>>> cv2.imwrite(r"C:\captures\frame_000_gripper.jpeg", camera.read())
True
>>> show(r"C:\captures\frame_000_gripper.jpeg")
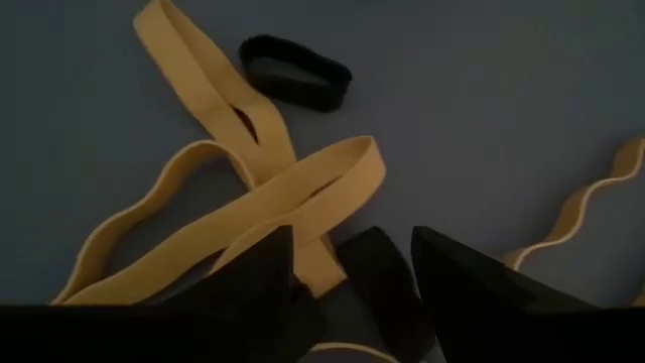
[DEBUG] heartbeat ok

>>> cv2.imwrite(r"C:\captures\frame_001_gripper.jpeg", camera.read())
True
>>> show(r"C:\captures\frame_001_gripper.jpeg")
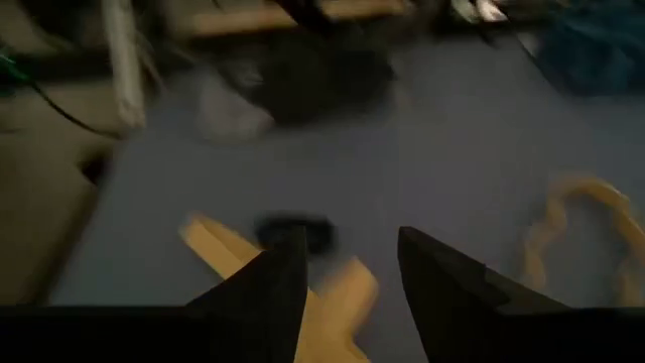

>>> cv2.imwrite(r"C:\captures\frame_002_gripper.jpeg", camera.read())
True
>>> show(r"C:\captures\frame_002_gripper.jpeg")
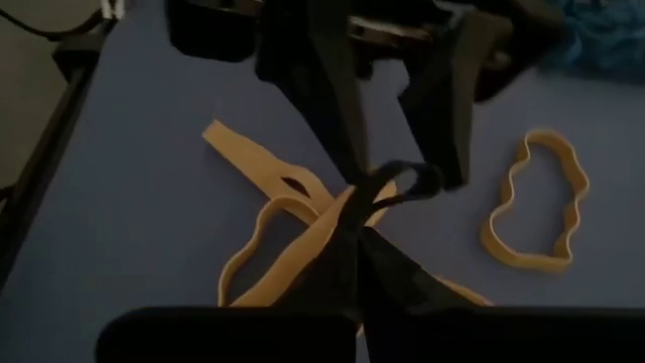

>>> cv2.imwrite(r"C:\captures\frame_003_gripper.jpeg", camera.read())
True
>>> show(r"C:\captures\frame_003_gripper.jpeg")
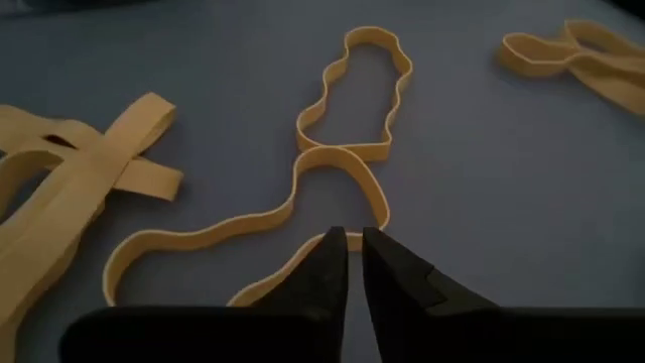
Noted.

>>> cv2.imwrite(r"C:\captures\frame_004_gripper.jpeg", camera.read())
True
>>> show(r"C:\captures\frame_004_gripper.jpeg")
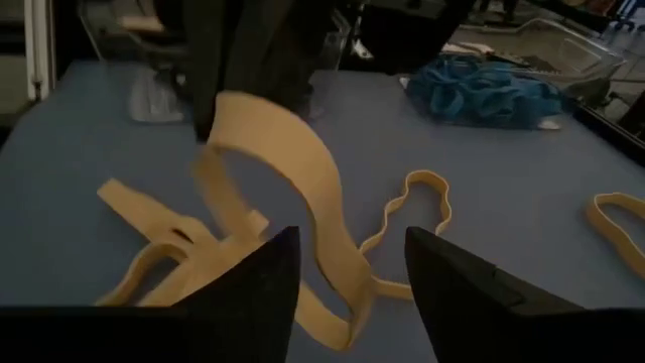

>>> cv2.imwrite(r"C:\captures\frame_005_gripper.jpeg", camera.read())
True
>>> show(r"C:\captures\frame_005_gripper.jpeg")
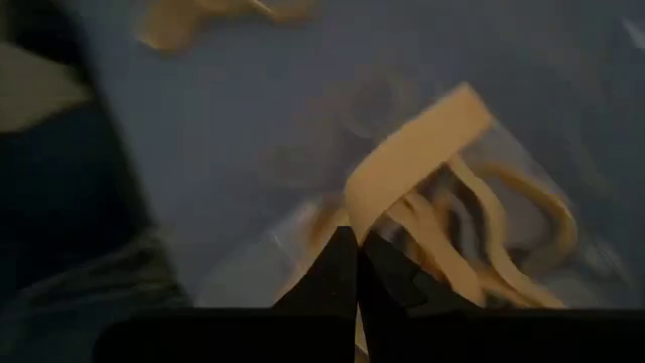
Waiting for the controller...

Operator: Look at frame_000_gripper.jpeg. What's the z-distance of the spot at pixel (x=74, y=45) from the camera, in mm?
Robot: 166 millimetres.
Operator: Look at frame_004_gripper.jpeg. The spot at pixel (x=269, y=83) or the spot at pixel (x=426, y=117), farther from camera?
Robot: The spot at pixel (x=426, y=117).
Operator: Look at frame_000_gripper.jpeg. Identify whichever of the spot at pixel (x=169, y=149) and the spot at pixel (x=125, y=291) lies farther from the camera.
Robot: The spot at pixel (x=169, y=149).
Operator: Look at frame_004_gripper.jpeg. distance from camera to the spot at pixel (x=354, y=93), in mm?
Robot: 471 millimetres.
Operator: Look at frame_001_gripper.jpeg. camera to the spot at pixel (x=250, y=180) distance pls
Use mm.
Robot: 281 millimetres.
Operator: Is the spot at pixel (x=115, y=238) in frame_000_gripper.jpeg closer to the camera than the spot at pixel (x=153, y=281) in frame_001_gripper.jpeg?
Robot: Yes.
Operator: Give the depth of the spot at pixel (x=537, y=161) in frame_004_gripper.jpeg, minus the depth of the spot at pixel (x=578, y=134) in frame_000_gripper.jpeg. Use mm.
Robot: 218 millimetres.
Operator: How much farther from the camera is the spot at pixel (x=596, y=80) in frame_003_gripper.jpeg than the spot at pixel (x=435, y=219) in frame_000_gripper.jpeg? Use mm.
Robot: 113 millimetres.
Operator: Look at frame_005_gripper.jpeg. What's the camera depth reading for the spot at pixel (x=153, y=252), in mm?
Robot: 237 millimetres.
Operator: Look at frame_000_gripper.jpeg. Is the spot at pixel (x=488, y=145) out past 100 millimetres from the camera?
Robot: Yes.
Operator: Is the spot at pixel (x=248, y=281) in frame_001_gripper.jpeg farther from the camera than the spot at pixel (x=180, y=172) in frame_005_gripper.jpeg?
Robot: No.
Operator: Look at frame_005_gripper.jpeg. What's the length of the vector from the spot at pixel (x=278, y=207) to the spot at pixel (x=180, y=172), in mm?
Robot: 85 millimetres.
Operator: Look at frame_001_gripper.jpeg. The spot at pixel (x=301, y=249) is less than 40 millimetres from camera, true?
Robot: No.
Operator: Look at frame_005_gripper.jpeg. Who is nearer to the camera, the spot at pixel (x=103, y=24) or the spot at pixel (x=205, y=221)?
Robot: The spot at pixel (x=205, y=221).
